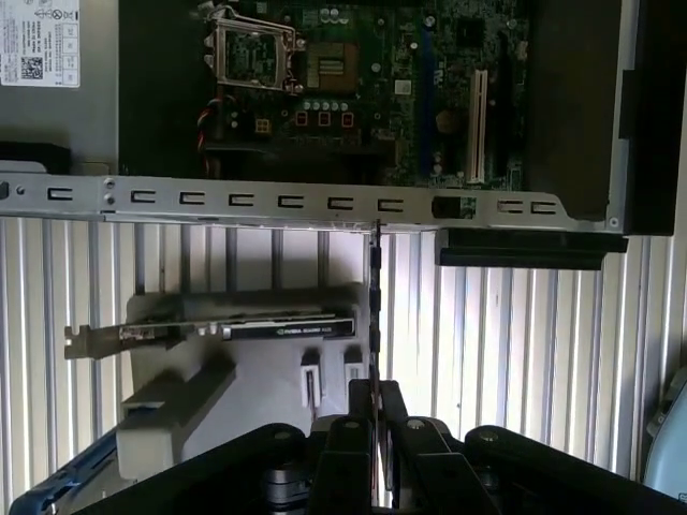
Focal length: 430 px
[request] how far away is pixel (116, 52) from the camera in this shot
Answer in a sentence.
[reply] The camera is 7.9 inches from pixel (116, 52).
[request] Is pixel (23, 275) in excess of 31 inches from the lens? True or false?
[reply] False
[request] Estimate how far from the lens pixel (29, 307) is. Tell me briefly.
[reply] Around 14.1 inches.
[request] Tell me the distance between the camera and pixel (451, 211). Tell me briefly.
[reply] Around 7.4 inches.
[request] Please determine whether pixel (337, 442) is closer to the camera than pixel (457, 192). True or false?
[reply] True
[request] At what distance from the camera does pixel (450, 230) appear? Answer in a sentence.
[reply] It's roughly 8.1 inches from the lens.
